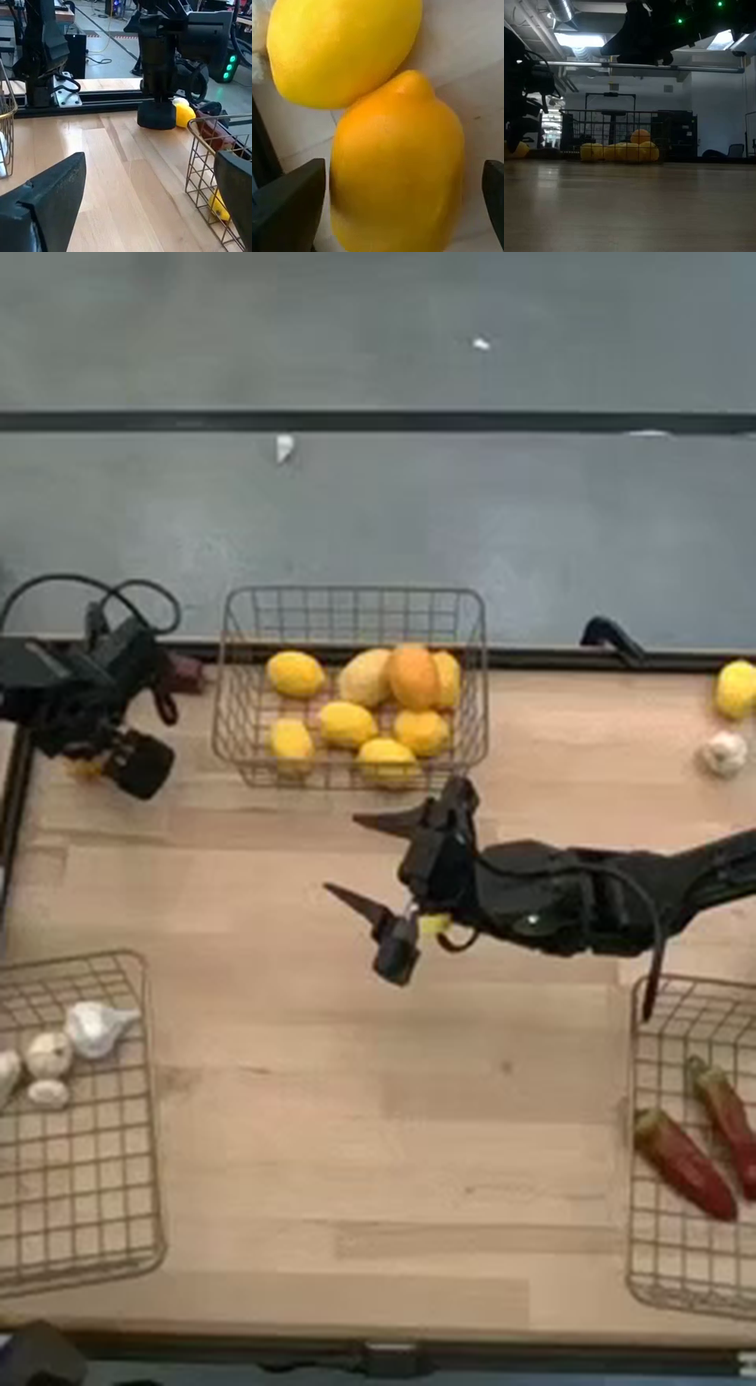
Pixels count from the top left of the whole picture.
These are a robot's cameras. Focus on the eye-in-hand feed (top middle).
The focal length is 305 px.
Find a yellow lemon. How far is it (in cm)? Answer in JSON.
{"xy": [345, 25], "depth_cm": 9.5}
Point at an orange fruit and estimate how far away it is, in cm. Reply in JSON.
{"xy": [397, 175], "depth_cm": 9.4}
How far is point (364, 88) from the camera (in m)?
0.109
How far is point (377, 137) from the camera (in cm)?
9.4
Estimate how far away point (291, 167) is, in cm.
16.0
